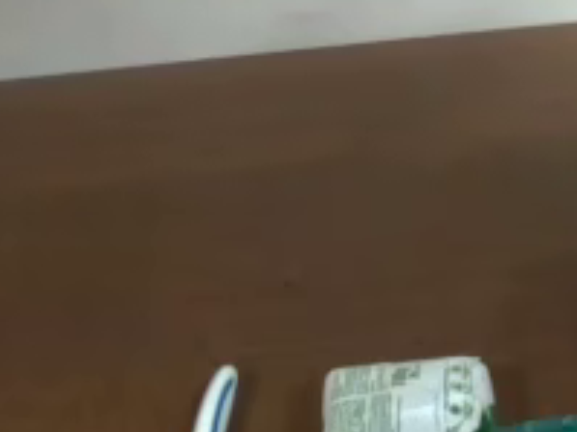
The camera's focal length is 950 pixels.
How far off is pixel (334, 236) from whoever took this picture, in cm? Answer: 43.6
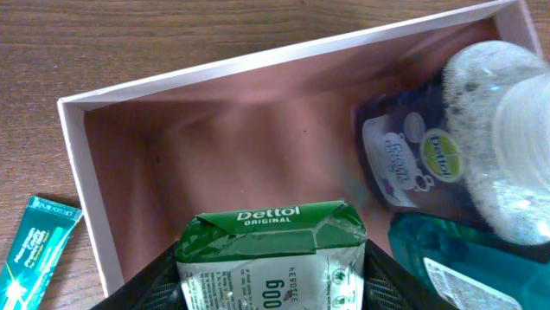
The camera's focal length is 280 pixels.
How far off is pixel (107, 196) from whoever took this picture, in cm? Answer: 10.8
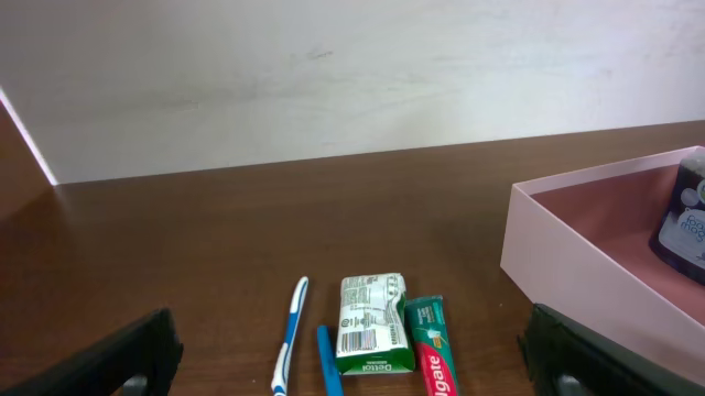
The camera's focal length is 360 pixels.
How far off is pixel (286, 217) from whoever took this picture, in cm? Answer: 46.9
